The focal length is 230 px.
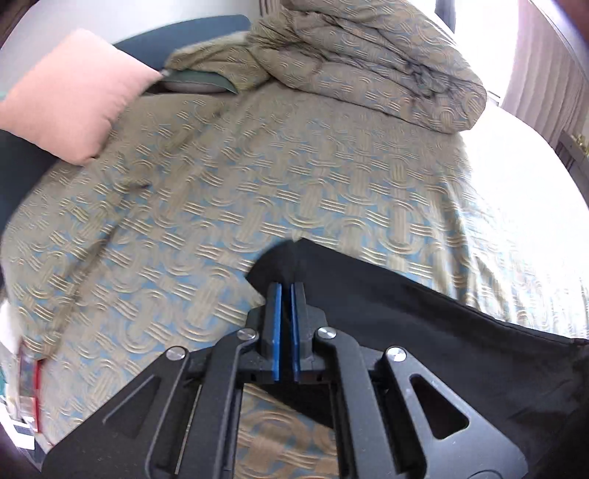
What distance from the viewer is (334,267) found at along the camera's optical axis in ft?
0.776

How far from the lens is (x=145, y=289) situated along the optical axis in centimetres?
23.5

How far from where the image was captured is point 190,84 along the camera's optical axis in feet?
1.783

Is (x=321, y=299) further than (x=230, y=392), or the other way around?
(x=321, y=299)

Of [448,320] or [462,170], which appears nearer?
[448,320]

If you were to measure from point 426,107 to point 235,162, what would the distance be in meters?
0.479

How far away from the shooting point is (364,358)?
0.069 m

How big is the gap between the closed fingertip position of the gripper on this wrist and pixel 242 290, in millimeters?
116

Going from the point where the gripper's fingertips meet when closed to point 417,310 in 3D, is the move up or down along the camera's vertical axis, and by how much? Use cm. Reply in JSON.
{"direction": "down", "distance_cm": 4.1}

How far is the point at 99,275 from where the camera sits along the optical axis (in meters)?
0.243

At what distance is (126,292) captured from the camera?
0.231 metres

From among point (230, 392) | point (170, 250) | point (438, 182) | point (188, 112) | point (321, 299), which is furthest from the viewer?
point (188, 112)

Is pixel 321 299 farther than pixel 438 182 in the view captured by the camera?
No

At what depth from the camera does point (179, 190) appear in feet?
1.086

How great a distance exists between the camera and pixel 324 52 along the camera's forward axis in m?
0.482

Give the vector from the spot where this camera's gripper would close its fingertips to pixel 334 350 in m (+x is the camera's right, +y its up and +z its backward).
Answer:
(0.017, -0.004, 0.061)

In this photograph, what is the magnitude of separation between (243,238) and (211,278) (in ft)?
0.208

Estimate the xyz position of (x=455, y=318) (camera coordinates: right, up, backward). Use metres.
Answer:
(0.183, -0.088, -0.181)

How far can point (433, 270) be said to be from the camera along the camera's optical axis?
0.791ft

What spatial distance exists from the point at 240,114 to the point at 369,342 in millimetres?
507

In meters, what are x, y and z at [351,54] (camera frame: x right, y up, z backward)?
(0.175, 0.484, -0.436)

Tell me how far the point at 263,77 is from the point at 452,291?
0.707 m

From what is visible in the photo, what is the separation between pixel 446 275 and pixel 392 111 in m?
0.431

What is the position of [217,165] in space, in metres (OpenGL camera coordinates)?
(-0.116, 0.123, -0.363)

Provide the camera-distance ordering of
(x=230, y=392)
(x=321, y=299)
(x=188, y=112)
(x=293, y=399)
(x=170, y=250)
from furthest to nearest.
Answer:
1. (x=188, y=112)
2. (x=170, y=250)
3. (x=321, y=299)
4. (x=293, y=399)
5. (x=230, y=392)

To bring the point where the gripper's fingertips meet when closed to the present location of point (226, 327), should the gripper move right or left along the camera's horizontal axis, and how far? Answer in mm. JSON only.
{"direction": "left", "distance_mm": 57}

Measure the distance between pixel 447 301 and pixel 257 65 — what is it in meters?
0.737
